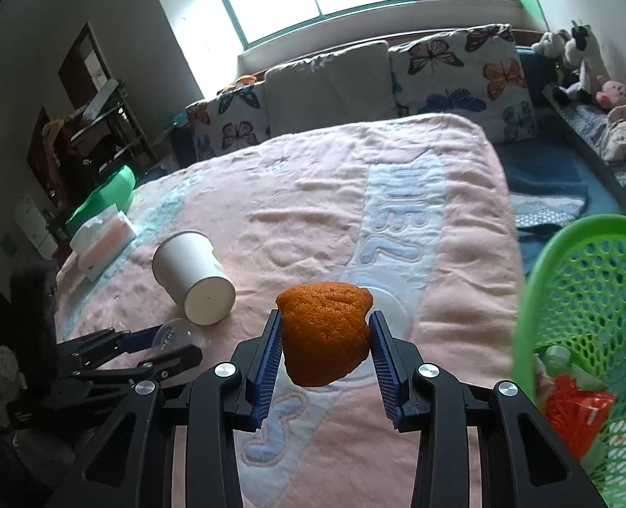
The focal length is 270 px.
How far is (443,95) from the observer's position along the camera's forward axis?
80.5 cm

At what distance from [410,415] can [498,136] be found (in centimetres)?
110.0

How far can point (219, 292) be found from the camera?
0.232 m

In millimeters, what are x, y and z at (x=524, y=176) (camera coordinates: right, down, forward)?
(644, -237, 629)

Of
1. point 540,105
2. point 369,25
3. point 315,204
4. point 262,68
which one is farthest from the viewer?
point 262,68

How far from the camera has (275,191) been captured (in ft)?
1.260

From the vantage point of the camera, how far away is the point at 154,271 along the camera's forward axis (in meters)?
0.254

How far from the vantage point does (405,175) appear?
307 millimetres

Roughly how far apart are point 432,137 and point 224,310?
0.356 metres

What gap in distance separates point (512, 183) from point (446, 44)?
58.5 cm

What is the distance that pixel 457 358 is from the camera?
146 mm

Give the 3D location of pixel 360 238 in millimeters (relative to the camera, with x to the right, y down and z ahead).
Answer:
(45, -15, 258)

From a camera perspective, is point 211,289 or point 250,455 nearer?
point 250,455

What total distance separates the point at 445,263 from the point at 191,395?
19.7 centimetres

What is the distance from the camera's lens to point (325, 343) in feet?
0.374

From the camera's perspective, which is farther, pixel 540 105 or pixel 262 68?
pixel 262 68

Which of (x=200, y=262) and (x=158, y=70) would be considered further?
(x=158, y=70)

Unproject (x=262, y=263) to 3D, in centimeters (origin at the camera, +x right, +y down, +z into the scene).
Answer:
(-5.2, 0.9, 28.2)

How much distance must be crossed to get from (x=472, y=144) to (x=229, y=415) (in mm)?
389

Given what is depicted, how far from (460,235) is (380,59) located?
0.971 metres

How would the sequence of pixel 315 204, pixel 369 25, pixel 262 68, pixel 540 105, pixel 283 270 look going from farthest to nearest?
pixel 262 68
pixel 369 25
pixel 540 105
pixel 315 204
pixel 283 270

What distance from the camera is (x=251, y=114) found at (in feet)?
3.804

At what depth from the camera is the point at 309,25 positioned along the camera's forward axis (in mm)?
1461
